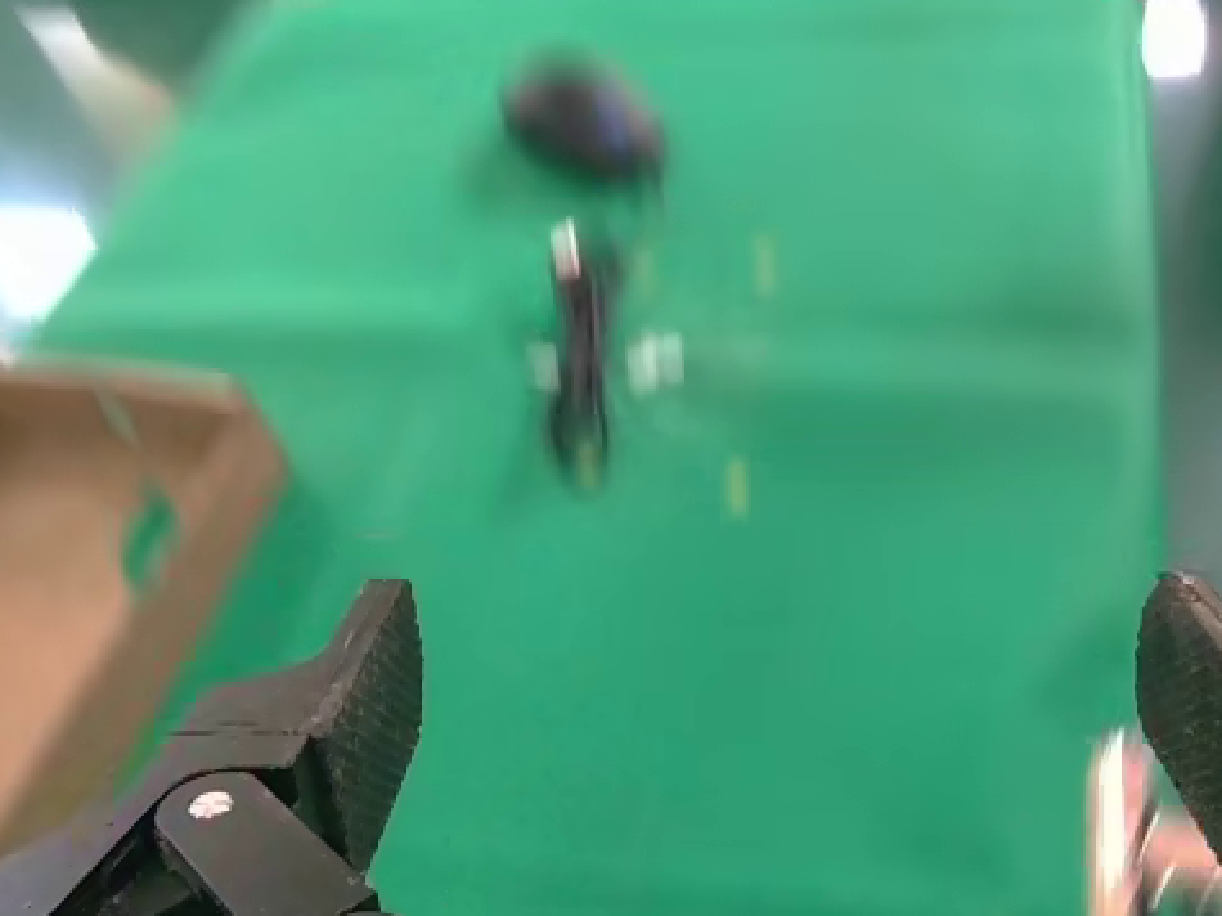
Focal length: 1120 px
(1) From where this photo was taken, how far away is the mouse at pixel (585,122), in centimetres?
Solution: Roughly 60.3 centimetres.
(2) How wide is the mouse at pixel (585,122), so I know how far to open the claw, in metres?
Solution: 0.061 metres
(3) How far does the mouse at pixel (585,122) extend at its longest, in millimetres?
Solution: It's about 92 millimetres long.
